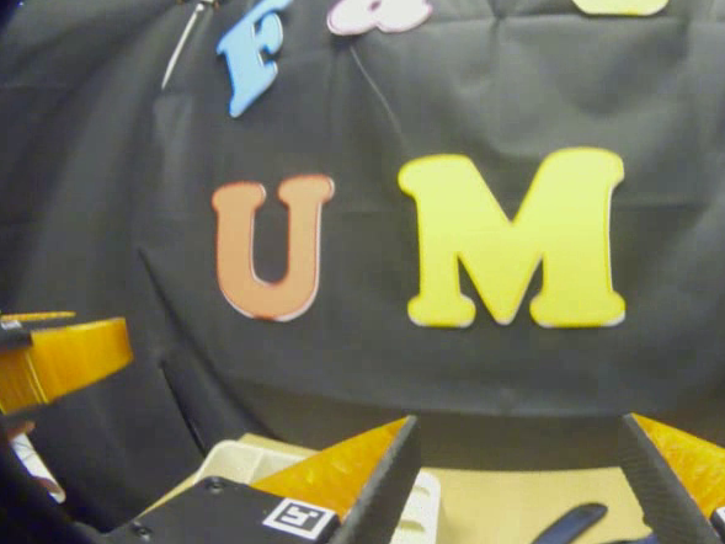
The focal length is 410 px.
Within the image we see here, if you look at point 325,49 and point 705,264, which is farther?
point 325,49

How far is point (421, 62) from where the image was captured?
0.640m

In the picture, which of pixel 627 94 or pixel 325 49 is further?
pixel 325 49

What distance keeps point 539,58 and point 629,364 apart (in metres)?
0.597

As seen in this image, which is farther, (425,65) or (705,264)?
(425,65)

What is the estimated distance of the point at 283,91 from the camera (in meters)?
0.803

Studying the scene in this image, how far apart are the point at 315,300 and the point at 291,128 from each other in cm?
40.0

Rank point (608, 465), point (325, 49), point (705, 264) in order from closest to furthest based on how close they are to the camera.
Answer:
point (705, 264) → point (608, 465) → point (325, 49)

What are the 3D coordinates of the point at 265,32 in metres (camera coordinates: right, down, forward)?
(-0.297, -0.627, 0.805)

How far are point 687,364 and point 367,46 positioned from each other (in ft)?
2.882

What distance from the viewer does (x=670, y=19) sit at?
39.1cm

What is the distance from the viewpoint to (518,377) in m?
0.630

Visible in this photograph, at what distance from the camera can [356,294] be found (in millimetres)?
754

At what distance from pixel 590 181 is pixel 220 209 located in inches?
28.17

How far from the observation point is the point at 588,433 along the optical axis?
562 mm

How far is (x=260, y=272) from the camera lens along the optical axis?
0.821 meters

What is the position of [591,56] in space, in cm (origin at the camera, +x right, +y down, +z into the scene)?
(32.6, -40.4, 48.8)

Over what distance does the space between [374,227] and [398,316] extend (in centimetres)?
18.8

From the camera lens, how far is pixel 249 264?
826mm

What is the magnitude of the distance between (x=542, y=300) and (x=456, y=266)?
15.5cm

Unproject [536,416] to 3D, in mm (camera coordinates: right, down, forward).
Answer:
(277, 281, 599)

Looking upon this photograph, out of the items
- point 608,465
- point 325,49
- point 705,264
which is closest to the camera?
point 705,264

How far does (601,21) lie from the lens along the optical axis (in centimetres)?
45.9
